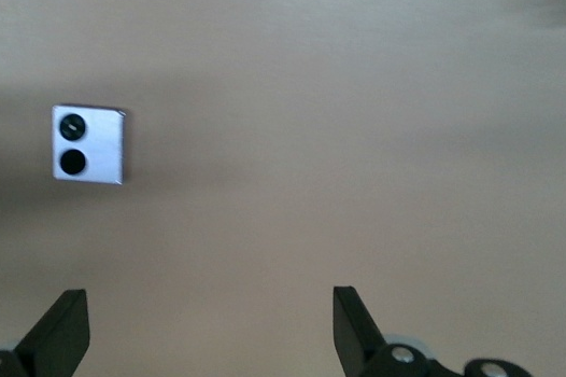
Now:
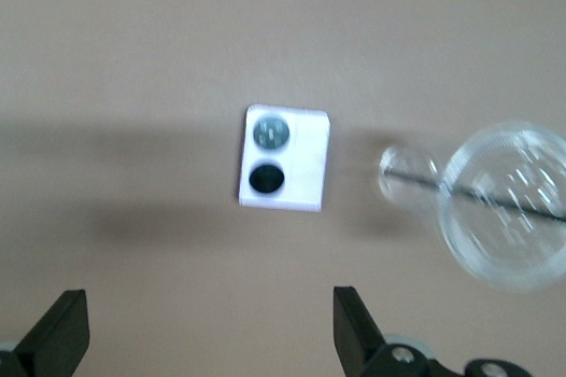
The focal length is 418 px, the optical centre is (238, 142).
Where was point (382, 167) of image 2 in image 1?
out of view
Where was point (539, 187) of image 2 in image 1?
out of view
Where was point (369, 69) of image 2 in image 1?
out of view
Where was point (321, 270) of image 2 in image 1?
[524, 56]
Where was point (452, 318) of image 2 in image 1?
out of view
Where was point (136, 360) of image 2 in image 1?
[377, 149]
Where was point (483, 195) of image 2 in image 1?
out of view
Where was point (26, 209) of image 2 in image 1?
[281, 38]
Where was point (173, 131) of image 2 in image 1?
out of view
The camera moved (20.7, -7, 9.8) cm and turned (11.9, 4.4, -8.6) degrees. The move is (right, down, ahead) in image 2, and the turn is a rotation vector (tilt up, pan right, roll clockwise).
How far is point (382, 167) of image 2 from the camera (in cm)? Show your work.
Same point in image 1: out of view, so can't triangulate
Depth by eye ≈ 38.4 cm
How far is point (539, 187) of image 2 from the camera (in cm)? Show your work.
Same point in image 1: out of view, so can't triangulate
Depth by eye ≈ 24.4 cm
